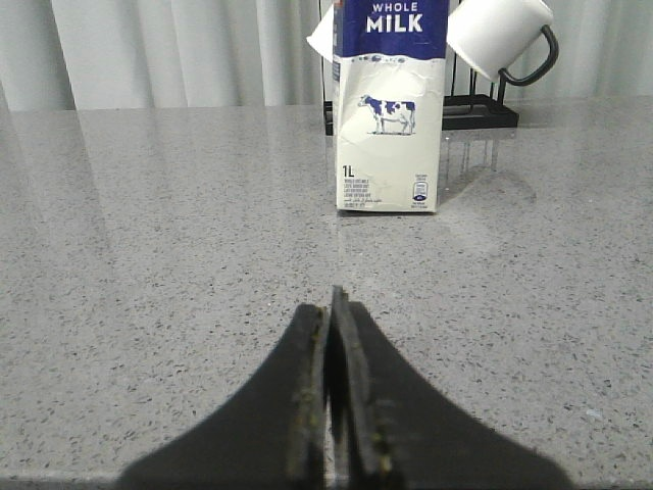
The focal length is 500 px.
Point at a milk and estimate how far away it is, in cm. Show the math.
Position in the image: (389, 43)
Opposite edges: (334, 106), (442, 106)
Apparent span = 442 - 334 = 108 px
True span ≈ 7.3 cm
Distance from the camera = focal length * true span / apparent span = 500 * 7.3 / 108 = 33.8 cm
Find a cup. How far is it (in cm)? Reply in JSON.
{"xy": [491, 31], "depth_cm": 51.7}
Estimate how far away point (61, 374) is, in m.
0.229
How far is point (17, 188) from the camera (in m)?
0.462
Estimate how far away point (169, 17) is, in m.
0.720
